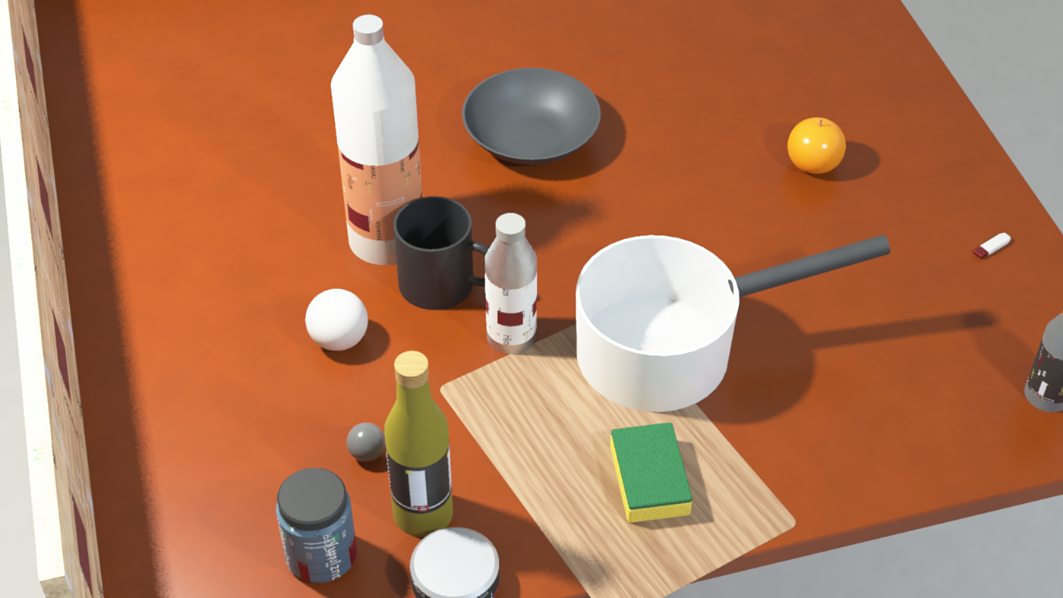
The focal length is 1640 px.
Camera-to-bottle @ (x=511, y=287) range? 1.70 metres
Camera-to-can @ (x=455, y=565) range? 1.56 metres
Camera-to-jar @ (x=316, y=525) range? 1.52 metres
Camera-to-point at (x=331, y=488) range? 1.54 metres
Camera-to-point at (x=330, y=294) range? 1.75 metres
Camera-to-point at (x=692, y=594) range? 2.60 metres
If you measured from the camera, would the point at (x=954, y=536) or the point at (x=364, y=438) be closer? the point at (x=364, y=438)
Could you check if the point at (x=503, y=193) is closer to the camera than 1 metre? Reply YES or NO. NO
